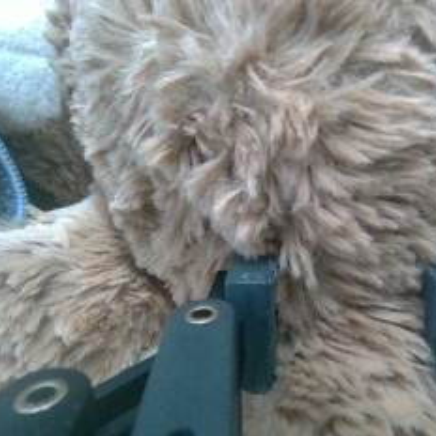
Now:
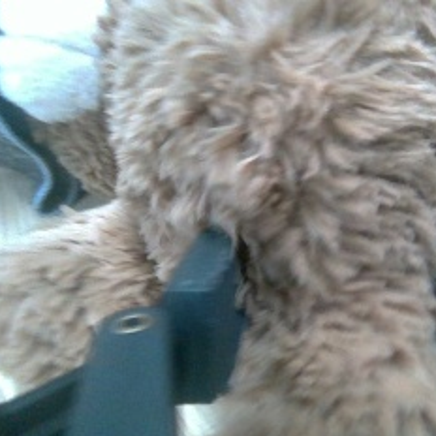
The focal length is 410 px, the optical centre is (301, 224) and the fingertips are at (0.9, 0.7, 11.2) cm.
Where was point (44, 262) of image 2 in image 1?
[4, 267]
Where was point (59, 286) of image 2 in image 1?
[21, 293]
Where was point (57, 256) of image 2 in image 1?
[19, 260]
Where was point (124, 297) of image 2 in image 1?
[95, 304]
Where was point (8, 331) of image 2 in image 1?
out of view
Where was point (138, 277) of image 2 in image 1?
[110, 281]
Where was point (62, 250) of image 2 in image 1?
[26, 254]
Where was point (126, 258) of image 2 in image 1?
[97, 261]
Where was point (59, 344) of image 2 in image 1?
[19, 359]
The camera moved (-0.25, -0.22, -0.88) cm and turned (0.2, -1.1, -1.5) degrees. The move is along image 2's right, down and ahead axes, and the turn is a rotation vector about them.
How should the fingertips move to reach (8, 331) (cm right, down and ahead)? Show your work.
Match in image 1: out of view, so can't triangulate
Depth ≈ 9.6 cm
Right of the camera = (x − centre x) × depth / focal length = (8 − 301) × 9.6 / 410 = -6.9 cm
Down from the camera = (y − centre y) × depth / focal length = (331 − 224) × 9.6 / 410 = 2.5 cm
Offset = (right, down, depth) − fingertips = (-6.9, 2.5, 9.6) − (0.9, 0.7, 11.2) = (-7.8, 1.8, -1.6) cm
Between the fingers? no
